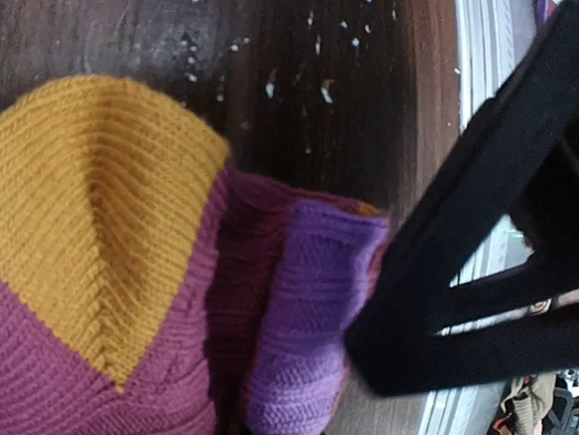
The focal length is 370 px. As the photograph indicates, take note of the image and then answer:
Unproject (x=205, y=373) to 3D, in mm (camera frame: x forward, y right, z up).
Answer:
(71, -17, -32)

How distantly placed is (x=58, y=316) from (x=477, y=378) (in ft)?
0.24

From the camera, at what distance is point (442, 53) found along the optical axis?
0.16 m

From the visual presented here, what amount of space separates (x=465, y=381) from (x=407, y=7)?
13.9cm

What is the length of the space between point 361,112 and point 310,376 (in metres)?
0.08

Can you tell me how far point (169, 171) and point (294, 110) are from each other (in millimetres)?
46

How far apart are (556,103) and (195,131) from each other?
0.200 ft

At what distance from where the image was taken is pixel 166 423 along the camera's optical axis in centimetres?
6.4

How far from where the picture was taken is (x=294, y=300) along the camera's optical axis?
0.07 m

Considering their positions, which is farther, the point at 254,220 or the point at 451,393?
the point at 451,393

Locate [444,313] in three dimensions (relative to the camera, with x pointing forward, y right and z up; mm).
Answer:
(103, 47, -28)

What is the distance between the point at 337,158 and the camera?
0.11 m

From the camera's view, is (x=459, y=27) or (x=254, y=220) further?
(x=459, y=27)

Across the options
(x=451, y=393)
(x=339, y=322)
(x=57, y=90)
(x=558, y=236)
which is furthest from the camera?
(x=451, y=393)

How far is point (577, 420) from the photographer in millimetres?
1676

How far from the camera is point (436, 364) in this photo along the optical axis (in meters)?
0.06

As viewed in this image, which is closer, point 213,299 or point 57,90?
point 57,90

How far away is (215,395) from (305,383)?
2.1 cm

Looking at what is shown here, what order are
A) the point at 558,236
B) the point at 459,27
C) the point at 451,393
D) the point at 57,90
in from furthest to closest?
1. the point at 451,393
2. the point at 459,27
3. the point at 558,236
4. the point at 57,90

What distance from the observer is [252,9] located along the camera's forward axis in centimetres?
8.1

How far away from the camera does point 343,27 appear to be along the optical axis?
4.13 inches

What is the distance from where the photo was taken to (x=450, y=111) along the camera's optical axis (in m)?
0.17

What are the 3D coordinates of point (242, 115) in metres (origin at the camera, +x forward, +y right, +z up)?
(0.083, -0.011, 0.023)
